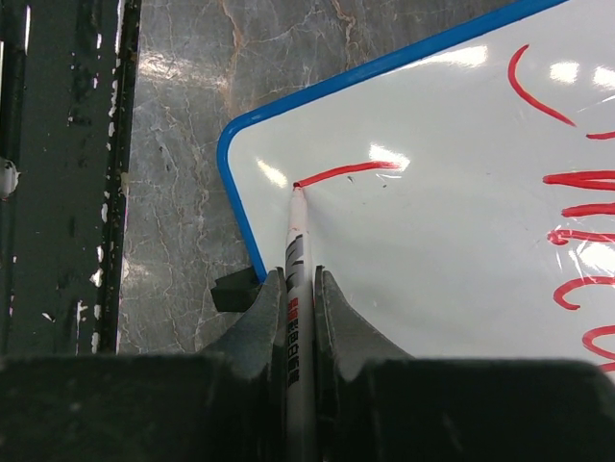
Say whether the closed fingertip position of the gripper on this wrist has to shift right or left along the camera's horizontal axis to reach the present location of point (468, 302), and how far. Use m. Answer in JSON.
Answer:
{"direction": "right", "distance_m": 0.068}

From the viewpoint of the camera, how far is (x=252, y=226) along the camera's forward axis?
203 mm

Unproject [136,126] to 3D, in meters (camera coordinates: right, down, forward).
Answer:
(-0.086, -0.052, 0.208)

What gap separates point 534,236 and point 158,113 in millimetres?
181

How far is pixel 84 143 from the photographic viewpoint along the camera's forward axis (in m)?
0.20

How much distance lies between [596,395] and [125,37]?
9.10 inches

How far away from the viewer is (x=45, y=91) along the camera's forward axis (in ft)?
0.64

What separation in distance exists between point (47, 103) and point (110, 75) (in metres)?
0.03

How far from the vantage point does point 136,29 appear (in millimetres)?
204

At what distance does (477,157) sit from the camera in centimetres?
15.5

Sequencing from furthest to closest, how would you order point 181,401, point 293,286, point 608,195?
point 608,195
point 293,286
point 181,401

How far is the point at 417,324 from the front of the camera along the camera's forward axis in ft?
0.61

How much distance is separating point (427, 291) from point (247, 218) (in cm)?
9.0

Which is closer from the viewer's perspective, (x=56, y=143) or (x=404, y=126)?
(x=404, y=126)

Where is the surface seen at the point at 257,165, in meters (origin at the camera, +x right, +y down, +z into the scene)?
(-0.023, -0.030, 0.191)

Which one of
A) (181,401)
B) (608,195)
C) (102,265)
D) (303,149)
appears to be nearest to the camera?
(181,401)

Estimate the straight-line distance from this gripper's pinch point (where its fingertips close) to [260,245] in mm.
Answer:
60

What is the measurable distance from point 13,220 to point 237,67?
5.23 inches

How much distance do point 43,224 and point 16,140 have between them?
4.1 cm

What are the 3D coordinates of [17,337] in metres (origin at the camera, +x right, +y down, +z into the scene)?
(-0.140, 0.052, 0.200)

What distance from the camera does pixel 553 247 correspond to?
154mm

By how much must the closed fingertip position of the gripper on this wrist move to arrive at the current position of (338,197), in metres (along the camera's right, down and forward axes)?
(0.014, -0.032, 0.032)

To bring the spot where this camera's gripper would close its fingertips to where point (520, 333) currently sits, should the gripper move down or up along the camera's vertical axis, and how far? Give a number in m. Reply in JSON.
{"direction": "down", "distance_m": 0.024}

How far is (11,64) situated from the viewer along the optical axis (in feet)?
0.62

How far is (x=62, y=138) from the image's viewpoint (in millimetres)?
199

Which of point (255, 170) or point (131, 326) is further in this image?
point (131, 326)

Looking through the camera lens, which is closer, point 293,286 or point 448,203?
point 293,286
